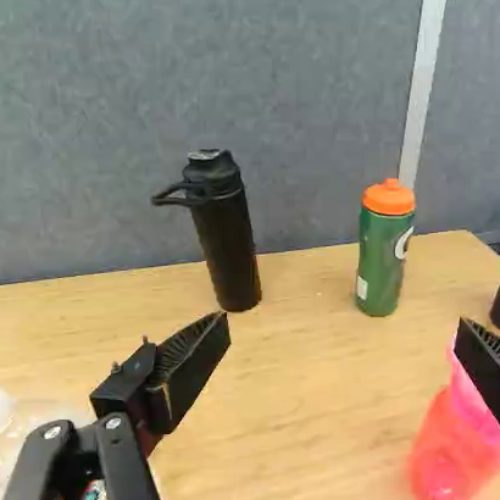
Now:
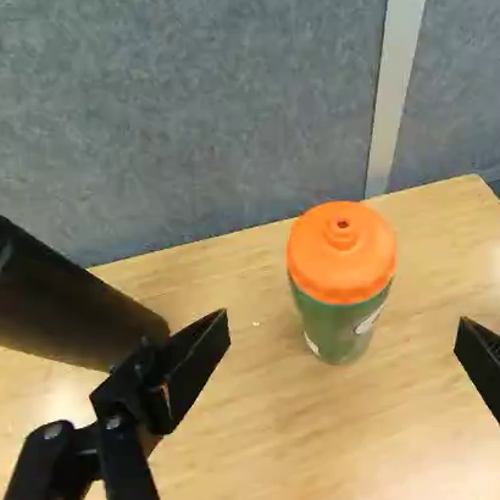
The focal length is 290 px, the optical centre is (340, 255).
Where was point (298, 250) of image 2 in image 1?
[371, 194]
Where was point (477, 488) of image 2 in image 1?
hidden
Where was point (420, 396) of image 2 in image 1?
[434, 337]
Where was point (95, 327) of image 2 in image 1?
[246, 251]
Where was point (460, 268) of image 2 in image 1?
[459, 276]
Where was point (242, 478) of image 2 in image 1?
[310, 369]
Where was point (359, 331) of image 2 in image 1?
[396, 252]
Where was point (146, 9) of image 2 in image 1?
[301, 120]
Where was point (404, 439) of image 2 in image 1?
[424, 358]
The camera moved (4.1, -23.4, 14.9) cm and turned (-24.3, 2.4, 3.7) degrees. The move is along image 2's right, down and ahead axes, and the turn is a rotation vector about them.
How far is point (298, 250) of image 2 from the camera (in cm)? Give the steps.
Match in image 1: (371, 194)
Lens distortion: small
Corrected for the turn = (371, 194) rotated by (24.3, -2.4, -3.7) degrees = (354, 41)
Shift in y = 41 - 250 = -209 px
Pixels from centre = 41 - 255 = -214 px
Depth = (focal length · move down - pixels from centre · move ahead) / shift = (290 · (-23.4) - (-214) · 14.9) / (-209) = (-6786 - (-3188.6)) / (-209) = -3597.4 / (-209) = 17.2 cm
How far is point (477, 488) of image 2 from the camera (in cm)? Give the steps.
Match in image 1: hidden, so can't triangulate
Depth by eye ≈ 27.7 cm
